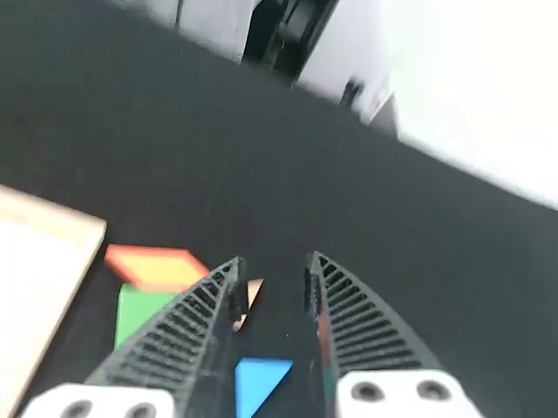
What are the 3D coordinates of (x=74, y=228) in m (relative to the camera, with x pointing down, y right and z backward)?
(0.011, -0.127, -0.234)

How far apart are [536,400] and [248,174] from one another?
0.970ft

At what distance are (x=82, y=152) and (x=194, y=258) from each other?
0.346 feet

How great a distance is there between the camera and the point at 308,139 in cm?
38.2

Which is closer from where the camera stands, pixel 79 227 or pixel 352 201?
pixel 79 227

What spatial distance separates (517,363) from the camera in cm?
33.0

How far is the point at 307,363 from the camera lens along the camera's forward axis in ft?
0.822

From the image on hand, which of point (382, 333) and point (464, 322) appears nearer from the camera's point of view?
point (382, 333)

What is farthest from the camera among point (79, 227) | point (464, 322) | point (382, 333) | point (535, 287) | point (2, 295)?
point (535, 287)

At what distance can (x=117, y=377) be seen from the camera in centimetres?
8.0

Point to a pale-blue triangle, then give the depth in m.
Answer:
[262,382], 0.225 m

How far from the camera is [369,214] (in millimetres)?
357

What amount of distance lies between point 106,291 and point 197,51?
25.7 centimetres

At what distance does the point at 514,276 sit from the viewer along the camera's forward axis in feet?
1.308

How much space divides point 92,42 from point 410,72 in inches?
31.18

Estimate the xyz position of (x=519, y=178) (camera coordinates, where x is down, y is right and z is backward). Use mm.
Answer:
(-58, 441, -756)

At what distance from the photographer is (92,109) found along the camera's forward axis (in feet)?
0.955

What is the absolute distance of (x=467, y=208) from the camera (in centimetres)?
43.4
